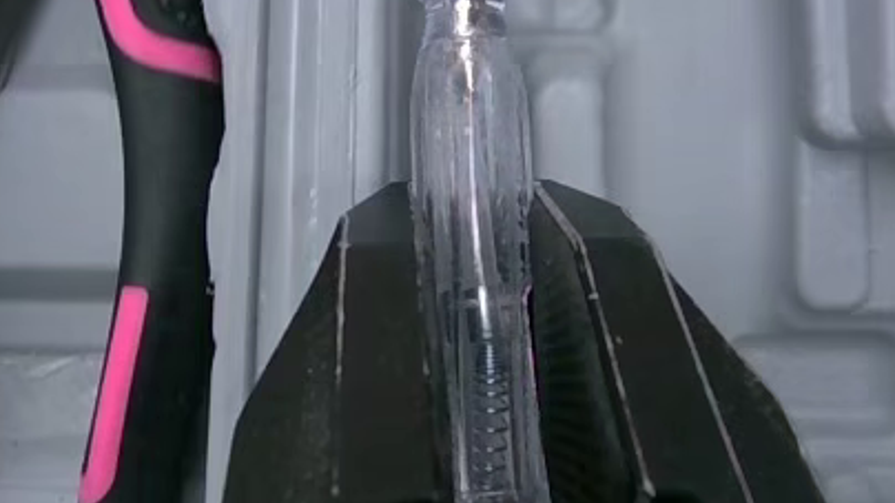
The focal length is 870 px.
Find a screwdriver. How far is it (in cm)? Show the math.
Pixel: (461, 63)
Opposite edges: (413, 115), (528, 109)
Span in the image = √((528 - 413)² + (115 - 109)²) = 115 px
Physical span ≈ 1.3 cm
Depth = focal length × physical span / span in the image = 870 × 1.3 / 115 = 9.8 cm
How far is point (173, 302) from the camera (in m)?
0.105
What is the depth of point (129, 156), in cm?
10.8
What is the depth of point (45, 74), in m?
0.124
